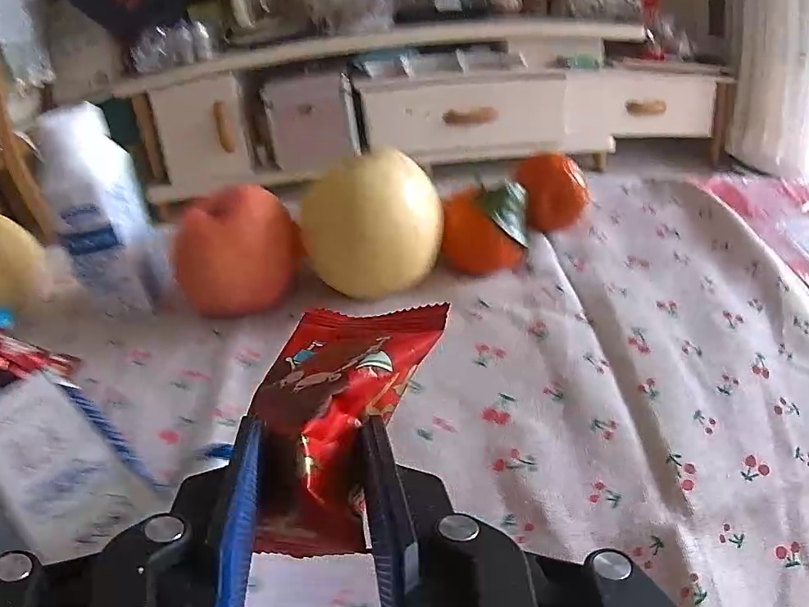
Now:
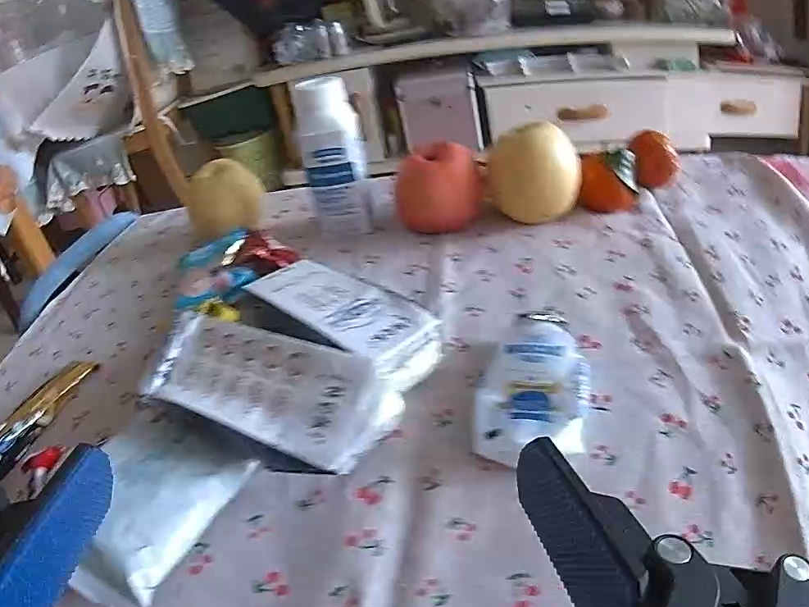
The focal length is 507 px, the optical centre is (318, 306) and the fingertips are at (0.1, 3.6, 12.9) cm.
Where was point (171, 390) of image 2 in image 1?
out of view
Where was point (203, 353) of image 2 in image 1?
out of view
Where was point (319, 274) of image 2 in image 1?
[45, 404]
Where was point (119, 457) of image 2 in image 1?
out of view
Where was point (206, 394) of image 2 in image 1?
out of view
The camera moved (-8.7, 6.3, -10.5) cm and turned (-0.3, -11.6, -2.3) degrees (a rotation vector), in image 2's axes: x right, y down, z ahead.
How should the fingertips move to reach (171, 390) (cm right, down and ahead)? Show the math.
Same point in image 1: out of view, so can't triangulate
Depth ~ 26.1 cm
Right of the camera ~ -7.9 cm
Down from the camera ~ 4.5 cm
From the fingertips = (right, down, depth) - fingertips = (-7.9, 4.5, 26.1) - (0.1, 3.6, 12.9) = (-8.0, 0.9, 13.2) cm
If I closed now, would that point be between the fingertips? no
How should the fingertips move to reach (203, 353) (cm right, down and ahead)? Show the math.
Same point in image 1: out of view, so can't triangulate
Depth ~ 26.7 cm
Right of the camera = (x - centre x) * depth / focal length = (203 - 318) * 26.7 / 507 = -6.1 cm
Down from the camera = (y - centre y) * depth / focal length = (353 - 306) * 26.7 / 507 = 2.5 cm
From the fingertips = (right, down, depth) - fingertips = (-6.1, 2.5, 26.7) - (0.1, 3.6, 12.9) = (-6.2, -1.1, 13.8) cm
If I closed now, would that point be between the fingertips? no
